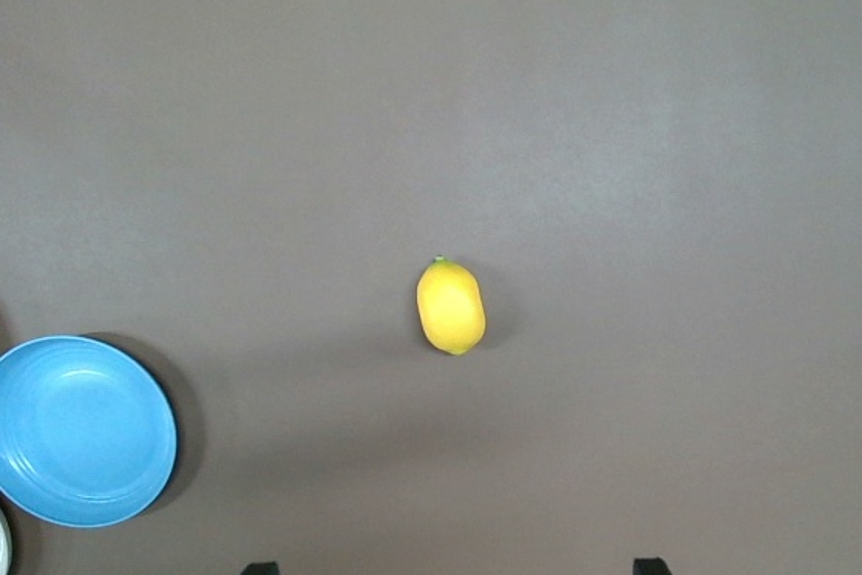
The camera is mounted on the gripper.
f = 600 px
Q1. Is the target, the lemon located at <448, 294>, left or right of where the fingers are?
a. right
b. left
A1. b

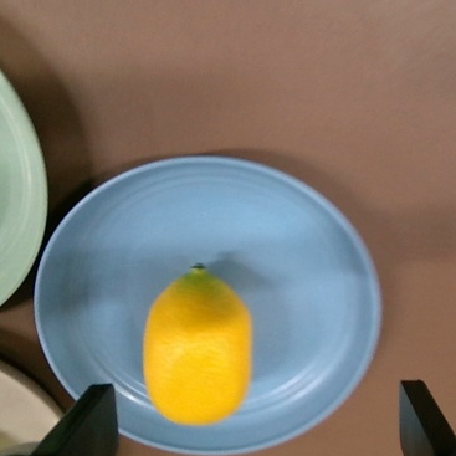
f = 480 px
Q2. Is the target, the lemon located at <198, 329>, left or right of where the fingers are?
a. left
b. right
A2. a

